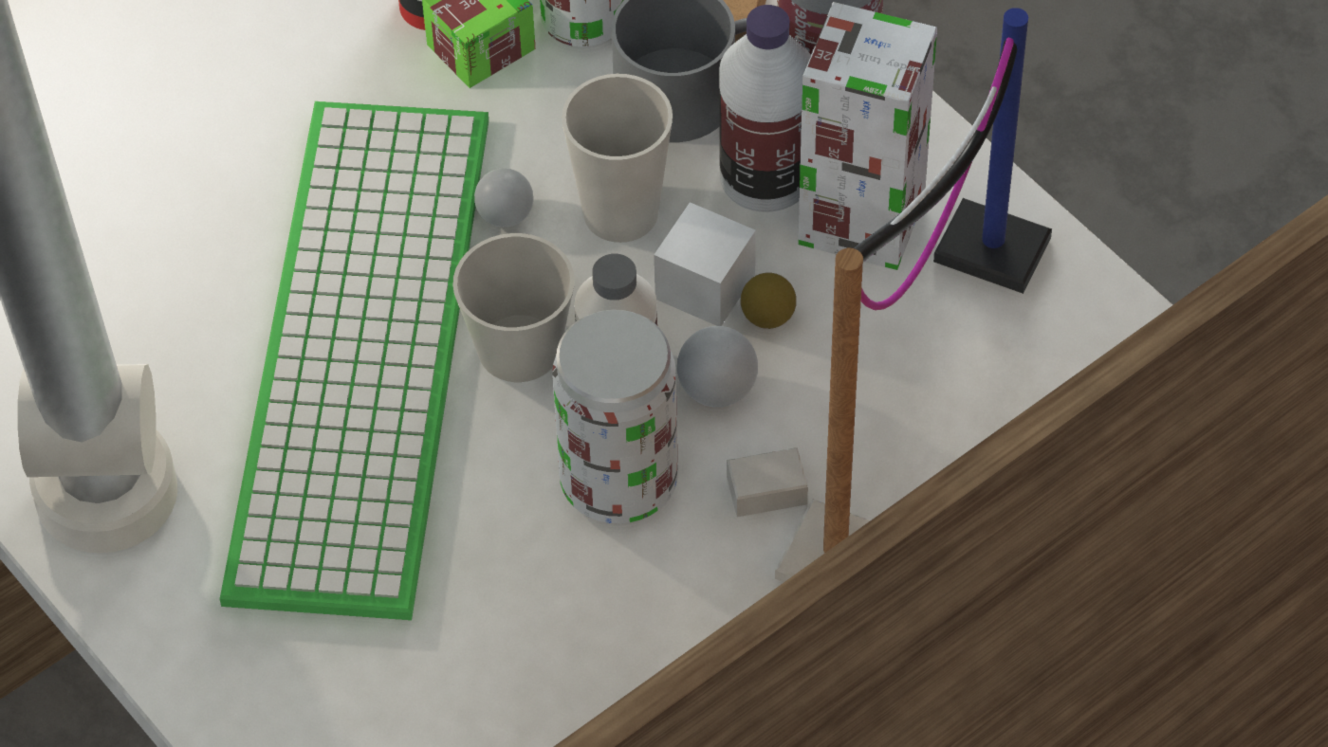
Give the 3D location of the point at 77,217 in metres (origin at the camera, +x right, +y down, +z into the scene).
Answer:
(-0.429, -0.114, 2.616)

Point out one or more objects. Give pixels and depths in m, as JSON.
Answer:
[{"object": "box", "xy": [864, 129], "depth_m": 2.459}, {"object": "cup", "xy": [515, 303], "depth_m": 2.546}]

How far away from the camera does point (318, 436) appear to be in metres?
2.481

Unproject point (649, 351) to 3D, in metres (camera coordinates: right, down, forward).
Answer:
(-0.010, -0.015, 2.357)

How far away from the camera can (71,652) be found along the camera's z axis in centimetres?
349.3

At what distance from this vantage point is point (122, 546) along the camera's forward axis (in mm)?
2443

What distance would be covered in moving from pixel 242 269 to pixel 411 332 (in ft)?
0.475

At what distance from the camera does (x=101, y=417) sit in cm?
234.9

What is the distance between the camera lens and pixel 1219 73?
3891mm

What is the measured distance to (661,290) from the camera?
2553 mm

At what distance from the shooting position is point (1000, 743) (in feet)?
7.256

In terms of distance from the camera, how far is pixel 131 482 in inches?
95.78

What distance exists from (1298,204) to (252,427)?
162.4 centimetres

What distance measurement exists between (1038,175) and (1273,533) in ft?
5.105

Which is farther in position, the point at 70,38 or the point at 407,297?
the point at 70,38

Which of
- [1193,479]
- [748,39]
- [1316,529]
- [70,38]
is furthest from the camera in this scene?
[70,38]

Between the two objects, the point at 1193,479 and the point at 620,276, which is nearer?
the point at 1193,479

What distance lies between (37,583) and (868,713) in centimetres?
67.7
